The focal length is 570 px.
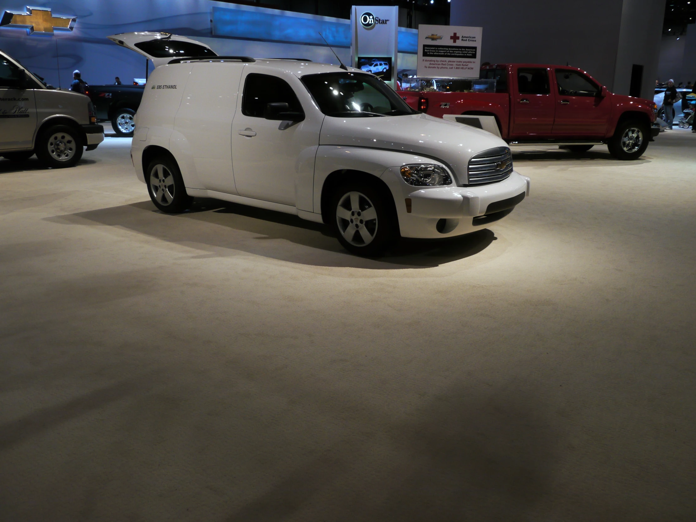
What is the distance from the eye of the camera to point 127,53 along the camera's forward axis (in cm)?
2170

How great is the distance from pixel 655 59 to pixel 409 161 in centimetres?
1950

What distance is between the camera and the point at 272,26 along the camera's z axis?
84.0ft

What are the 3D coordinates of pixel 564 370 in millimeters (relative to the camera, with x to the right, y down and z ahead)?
(1217, 617, 3215)

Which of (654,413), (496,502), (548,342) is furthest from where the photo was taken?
(548,342)

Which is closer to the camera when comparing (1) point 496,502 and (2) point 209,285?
(1) point 496,502

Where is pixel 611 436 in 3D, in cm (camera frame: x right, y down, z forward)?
(120, 80, 261)

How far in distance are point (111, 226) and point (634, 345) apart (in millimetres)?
5337

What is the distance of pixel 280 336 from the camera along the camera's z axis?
3.66 meters

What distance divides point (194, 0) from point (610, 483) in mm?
25121

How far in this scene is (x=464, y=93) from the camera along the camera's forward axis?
1092cm

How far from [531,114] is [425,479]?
10.0 m

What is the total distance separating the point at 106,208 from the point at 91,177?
2.67m

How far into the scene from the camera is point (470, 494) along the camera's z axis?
2.26 meters

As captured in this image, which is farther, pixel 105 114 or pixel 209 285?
pixel 105 114

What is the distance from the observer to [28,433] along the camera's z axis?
2.65 m

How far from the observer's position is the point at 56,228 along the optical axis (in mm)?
6312

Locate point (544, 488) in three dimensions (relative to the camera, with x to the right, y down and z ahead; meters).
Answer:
(0.79, 0.91, 2.29)

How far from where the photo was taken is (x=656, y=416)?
276 cm

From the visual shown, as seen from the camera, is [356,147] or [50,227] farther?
[50,227]

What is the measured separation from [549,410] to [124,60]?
22.7m

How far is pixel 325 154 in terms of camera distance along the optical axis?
17.1ft

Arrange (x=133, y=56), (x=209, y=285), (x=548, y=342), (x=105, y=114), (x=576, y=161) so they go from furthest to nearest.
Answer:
(x=133, y=56) > (x=105, y=114) > (x=576, y=161) > (x=209, y=285) > (x=548, y=342)
